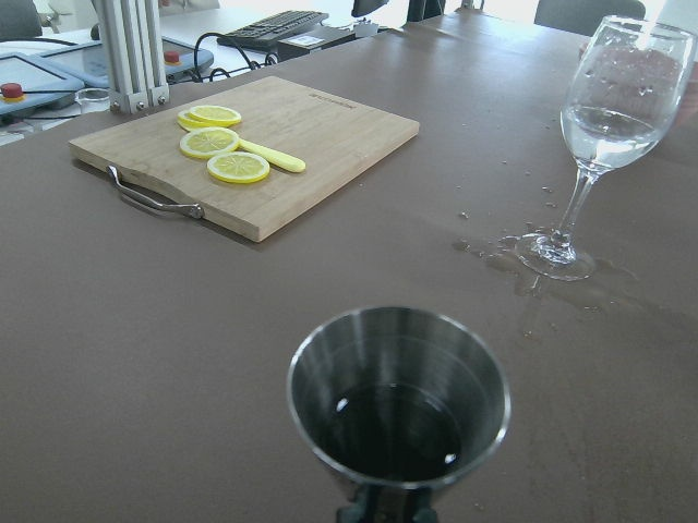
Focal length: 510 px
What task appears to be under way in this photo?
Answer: Preparing a drink
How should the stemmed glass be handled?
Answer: It should be gripped gently and kept upright, as it is fragile and contains liquid.
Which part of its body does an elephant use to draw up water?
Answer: An elephant uses its trunk to draw up water.
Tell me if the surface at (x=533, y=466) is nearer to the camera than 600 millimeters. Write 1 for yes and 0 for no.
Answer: 1
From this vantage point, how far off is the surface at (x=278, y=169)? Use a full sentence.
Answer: From the look of it, the surface at (x=278, y=169) is 500 millimeters from the camera.
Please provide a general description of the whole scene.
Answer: A brown table holds a metal cup in the foreground, a stemmed glass of clear liquid with spilled drops around its base, and a wooden board bearing lemon slices and a yellow-handled utensil. Behind the board are a grey metal post, pale blue devices with red buttons, and a black keyboard.
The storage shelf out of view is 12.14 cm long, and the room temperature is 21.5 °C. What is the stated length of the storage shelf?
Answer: 12.14 cm
